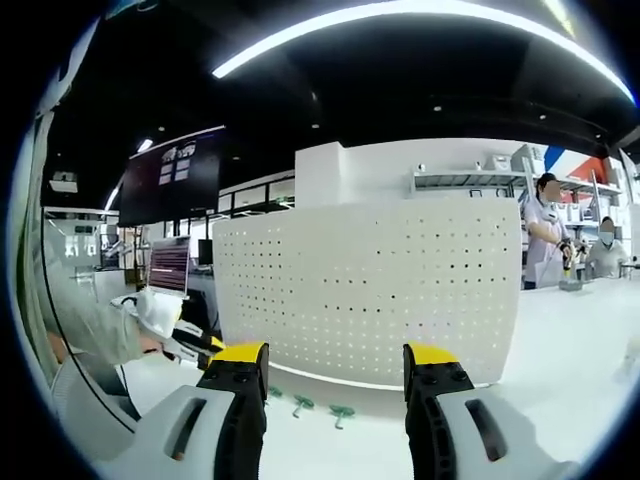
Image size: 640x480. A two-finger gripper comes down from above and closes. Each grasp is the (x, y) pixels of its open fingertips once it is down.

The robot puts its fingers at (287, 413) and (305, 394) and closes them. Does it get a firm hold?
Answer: Yes

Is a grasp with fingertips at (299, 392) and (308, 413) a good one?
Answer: Yes

